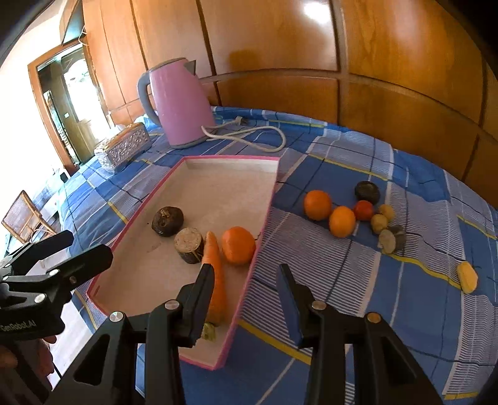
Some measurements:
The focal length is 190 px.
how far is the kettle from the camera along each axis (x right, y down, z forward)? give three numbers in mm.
(-154, -276, 393)

